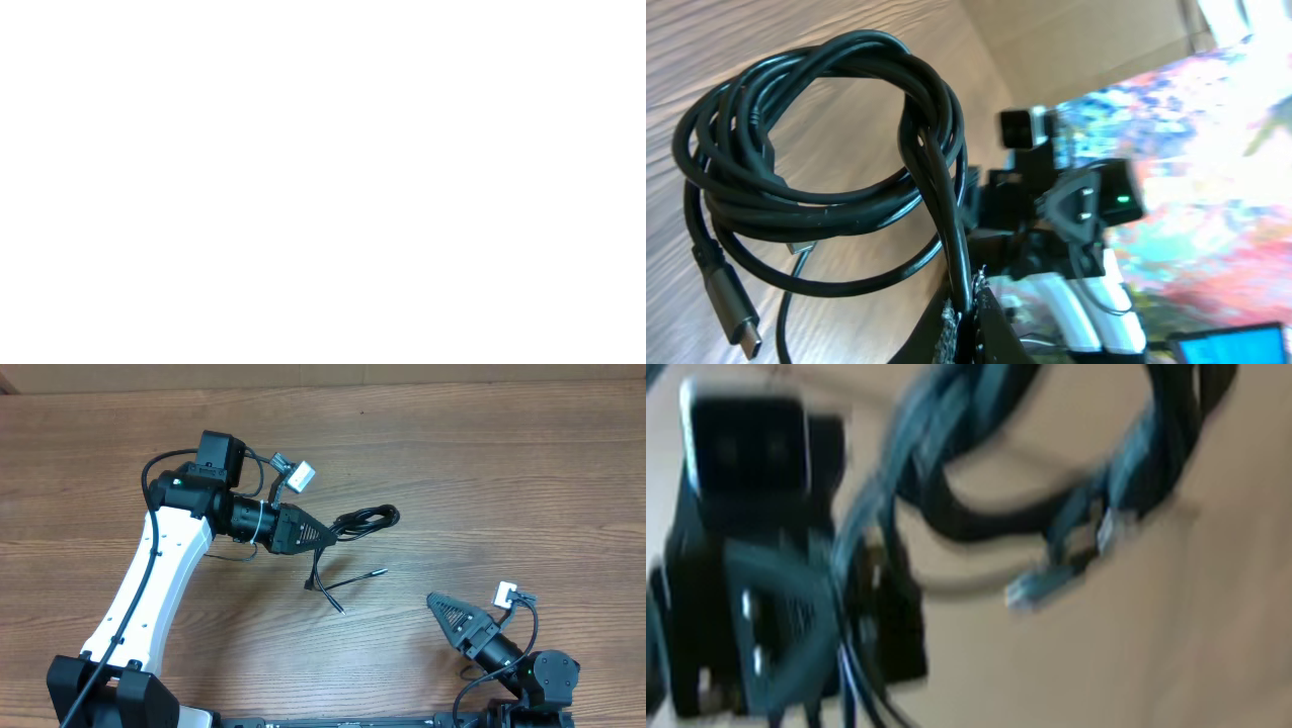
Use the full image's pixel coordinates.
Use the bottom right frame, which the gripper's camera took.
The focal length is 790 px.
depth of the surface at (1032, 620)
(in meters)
1.074 meters
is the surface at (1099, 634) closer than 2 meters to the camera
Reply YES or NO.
YES
